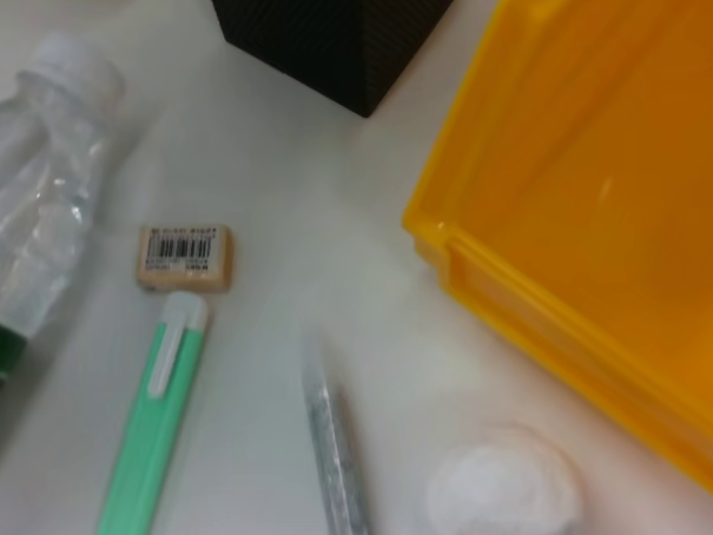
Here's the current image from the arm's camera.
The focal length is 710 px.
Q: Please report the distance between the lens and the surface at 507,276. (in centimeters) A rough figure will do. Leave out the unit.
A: 19
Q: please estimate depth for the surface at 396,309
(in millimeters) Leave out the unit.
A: 255
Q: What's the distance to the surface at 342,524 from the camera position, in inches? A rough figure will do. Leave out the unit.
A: 9
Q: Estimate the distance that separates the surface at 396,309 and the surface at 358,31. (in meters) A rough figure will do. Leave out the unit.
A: 0.10
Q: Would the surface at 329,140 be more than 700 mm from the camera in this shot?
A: no
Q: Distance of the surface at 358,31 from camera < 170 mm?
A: no
